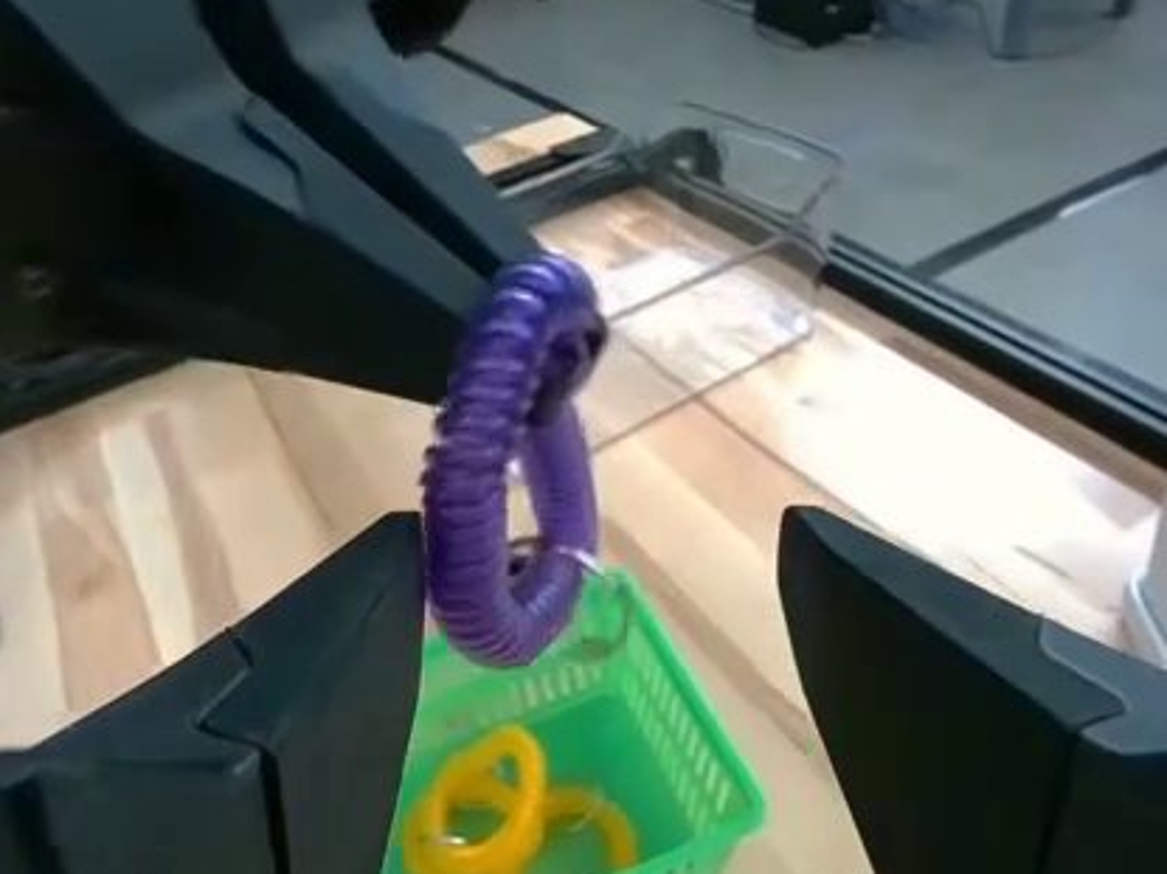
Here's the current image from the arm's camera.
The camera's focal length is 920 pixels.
**Question:** The length of the purple coiled spring keychain is what?
**Answer:** 1.9 inches

**Question:** What's the camera depth reading for the purple coiled spring keychain?
**Answer:** 4.2 inches

